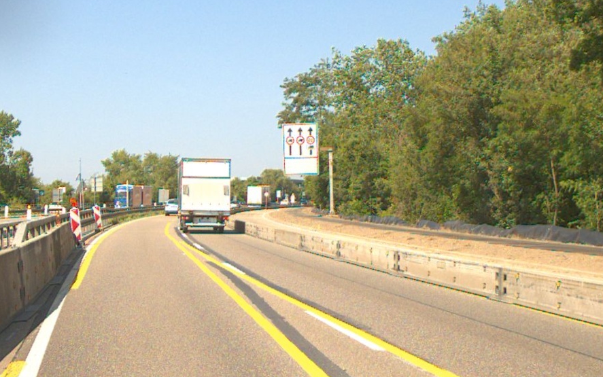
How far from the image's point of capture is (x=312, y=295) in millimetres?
18426

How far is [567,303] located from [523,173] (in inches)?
1141

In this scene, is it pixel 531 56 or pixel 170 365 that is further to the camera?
pixel 531 56

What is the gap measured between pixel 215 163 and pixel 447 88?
11127mm

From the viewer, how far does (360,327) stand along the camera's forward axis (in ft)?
45.5

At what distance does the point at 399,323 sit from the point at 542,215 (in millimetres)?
32706

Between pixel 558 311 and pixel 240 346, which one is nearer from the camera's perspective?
pixel 240 346

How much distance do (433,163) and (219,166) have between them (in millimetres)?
11073

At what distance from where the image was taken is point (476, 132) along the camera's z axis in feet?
163

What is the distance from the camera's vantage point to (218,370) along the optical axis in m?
10.1

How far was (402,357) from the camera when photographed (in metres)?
11.1

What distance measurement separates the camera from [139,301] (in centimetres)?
1699

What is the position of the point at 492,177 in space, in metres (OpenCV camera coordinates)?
(8.09, -0.44, 48.12)

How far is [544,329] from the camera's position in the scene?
13944 mm

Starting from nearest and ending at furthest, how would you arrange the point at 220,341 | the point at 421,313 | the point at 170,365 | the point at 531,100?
the point at 170,365 → the point at 220,341 → the point at 421,313 → the point at 531,100

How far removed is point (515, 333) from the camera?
43.7 ft

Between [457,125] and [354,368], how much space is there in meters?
40.1

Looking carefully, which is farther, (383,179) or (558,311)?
(383,179)

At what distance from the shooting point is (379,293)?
19155 mm

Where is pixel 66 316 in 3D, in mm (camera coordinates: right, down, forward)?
(-3154, 1644, 14568)

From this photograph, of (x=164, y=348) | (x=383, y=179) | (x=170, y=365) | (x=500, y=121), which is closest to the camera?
(x=170, y=365)

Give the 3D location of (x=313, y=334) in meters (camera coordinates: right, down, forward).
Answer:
(0.13, 1.64, 13.01)

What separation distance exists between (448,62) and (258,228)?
38.2ft
